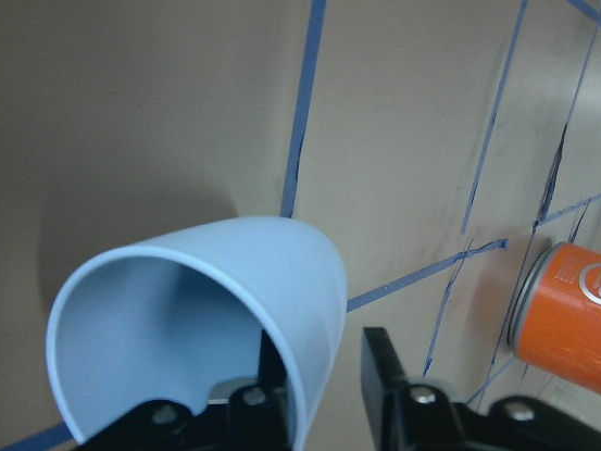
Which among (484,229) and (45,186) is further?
(484,229)

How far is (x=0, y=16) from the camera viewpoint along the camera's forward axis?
0.454 ft

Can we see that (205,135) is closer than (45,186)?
No

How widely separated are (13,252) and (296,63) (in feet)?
0.458

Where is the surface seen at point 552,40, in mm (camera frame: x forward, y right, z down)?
(471, 231, -169)

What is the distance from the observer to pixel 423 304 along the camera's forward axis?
437 millimetres

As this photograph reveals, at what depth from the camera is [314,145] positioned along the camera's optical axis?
0.847 ft

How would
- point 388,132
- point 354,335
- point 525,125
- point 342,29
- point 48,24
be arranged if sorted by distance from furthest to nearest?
point 525,125, point 354,335, point 388,132, point 342,29, point 48,24

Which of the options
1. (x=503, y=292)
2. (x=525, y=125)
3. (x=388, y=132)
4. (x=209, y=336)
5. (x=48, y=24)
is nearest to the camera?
(x=48, y=24)

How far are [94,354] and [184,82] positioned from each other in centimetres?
10.1

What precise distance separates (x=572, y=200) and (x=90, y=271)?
759 millimetres

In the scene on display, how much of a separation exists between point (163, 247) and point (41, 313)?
0.216 ft

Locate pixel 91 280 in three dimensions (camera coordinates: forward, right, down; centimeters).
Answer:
(15.3, -6.3, 1.7)

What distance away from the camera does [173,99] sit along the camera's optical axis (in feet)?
0.616

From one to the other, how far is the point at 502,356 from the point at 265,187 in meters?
0.612

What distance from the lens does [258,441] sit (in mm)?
92

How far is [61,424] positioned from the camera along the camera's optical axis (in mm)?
194

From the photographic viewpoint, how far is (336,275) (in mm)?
203

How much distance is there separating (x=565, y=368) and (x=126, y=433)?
0.691 metres

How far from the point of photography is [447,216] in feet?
1.358

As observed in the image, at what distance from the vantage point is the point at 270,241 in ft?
0.567

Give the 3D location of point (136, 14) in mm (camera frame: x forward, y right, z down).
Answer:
(167, -54, -69)

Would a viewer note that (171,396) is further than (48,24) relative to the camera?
Yes
